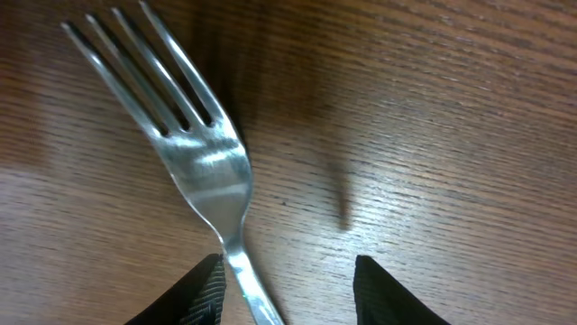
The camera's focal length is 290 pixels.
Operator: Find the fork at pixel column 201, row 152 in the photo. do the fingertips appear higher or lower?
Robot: lower
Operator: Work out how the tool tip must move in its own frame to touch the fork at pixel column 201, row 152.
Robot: left by 2.6 cm; up by 3.6 cm; forward by 1.1 cm
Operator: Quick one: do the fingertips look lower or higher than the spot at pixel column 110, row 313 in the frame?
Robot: higher
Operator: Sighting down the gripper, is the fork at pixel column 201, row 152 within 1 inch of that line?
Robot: no
